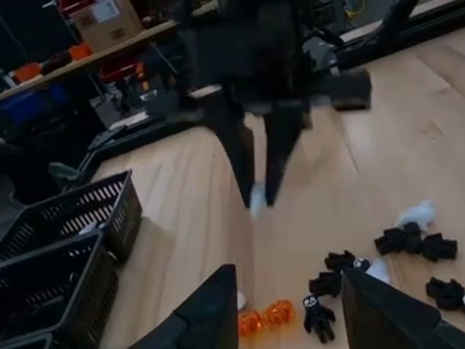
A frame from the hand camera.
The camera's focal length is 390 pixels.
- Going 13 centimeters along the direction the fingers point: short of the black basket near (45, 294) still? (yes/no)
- yes
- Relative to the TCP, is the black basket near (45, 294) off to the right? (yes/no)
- no
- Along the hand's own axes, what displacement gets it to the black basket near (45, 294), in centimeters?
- left 24.3 centimeters, down 14.7 centimeters, forward 24.3 centimeters
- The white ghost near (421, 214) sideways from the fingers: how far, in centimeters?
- right 10.0 centimeters
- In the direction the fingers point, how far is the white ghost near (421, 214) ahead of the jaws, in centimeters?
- 18.4 centimeters
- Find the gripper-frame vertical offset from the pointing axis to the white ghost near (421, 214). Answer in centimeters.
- down 4.2 centimeters
